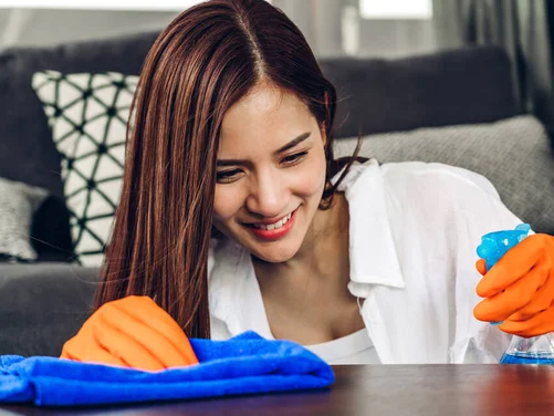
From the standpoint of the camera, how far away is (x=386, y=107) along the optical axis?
91.2 inches

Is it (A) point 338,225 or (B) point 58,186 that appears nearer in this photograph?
(A) point 338,225

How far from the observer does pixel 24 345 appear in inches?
58.3

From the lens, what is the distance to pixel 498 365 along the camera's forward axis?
0.69 m

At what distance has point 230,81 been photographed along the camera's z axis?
1.07m

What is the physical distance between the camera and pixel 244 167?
42.4 inches

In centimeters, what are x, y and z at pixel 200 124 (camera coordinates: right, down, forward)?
(-10, -11, 105)

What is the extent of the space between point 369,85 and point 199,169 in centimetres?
135

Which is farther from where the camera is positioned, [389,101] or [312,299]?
[389,101]

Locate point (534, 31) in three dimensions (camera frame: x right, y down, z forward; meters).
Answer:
(0.87, -0.60, 2.75)

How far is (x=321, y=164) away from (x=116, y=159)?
3.29ft

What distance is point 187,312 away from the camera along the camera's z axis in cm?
117

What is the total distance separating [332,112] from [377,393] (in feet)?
2.42

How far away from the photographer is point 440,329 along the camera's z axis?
1.23m

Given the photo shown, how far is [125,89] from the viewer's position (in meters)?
2.11

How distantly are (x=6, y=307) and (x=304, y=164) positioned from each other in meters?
0.72

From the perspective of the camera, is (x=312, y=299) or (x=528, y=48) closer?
(x=312, y=299)

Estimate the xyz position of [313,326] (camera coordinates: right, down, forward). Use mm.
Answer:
(61, 198, 1350)

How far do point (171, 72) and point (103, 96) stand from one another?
104cm

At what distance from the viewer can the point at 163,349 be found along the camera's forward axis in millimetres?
741

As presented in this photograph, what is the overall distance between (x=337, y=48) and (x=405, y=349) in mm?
1895

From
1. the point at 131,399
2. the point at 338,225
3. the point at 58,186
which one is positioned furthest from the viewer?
the point at 58,186

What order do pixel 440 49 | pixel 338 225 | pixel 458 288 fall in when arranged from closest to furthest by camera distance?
pixel 458 288 → pixel 338 225 → pixel 440 49
